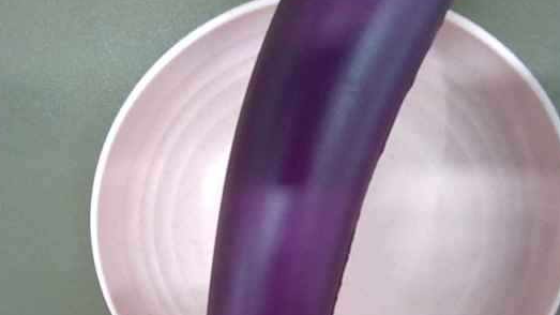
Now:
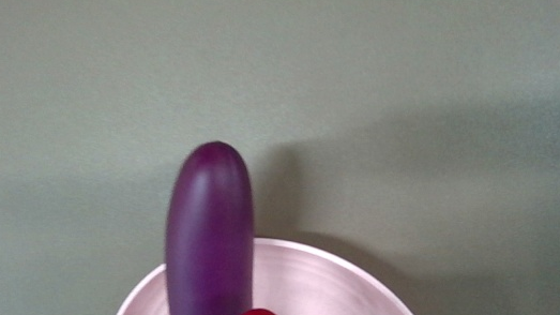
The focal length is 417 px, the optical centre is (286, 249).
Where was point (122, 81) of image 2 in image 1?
out of view
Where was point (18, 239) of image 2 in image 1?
out of view
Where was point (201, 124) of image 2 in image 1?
out of view
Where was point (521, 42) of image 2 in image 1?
out of view
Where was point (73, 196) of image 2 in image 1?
out of view
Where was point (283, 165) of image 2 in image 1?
out of view
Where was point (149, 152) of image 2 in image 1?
out of view
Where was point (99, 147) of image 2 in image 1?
out of view
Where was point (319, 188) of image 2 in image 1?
out of view
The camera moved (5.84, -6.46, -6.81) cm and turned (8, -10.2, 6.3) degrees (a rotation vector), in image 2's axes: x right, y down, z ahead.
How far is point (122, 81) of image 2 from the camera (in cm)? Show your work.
Match in image 1: out of view, so can't triangulate
Depth ≈ 23.2 cm
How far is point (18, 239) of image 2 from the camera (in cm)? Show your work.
Match in image 1: out of view, so can't triangulate
Depth ≈ 26.9 cm
